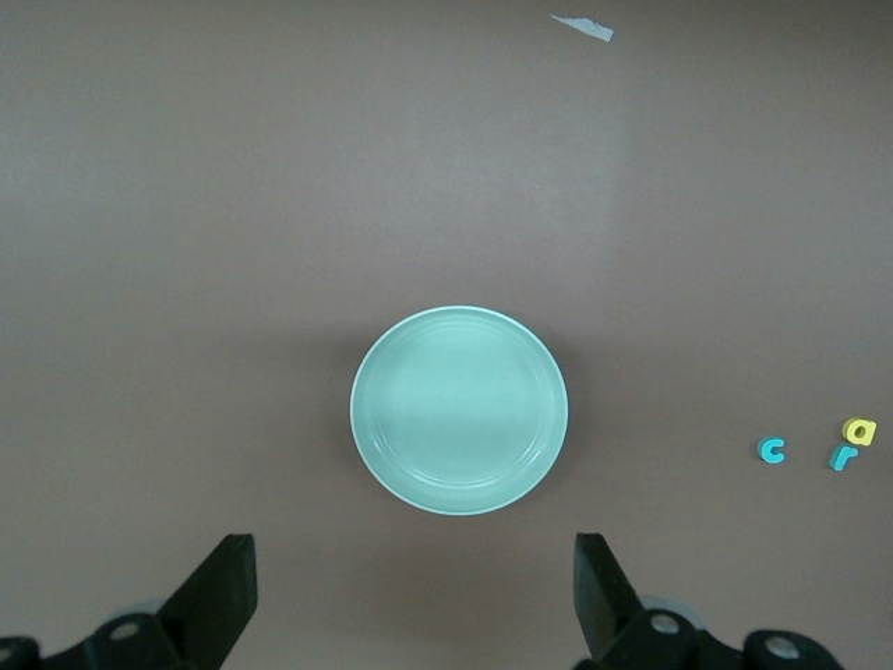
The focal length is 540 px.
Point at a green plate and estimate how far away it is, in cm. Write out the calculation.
Pixel: (461, 397)
Edge pixels: (350, 410), (567, 410)
Size in pixels = 567 − 350 = 217 px
Physical size ≈ 19.6 cm
Depth = focal length × physical size / size in pixels = 540 × 19.6 / 217 = 48.8 cm
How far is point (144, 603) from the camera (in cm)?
55.6
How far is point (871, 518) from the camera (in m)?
0.52
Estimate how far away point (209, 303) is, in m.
0.51
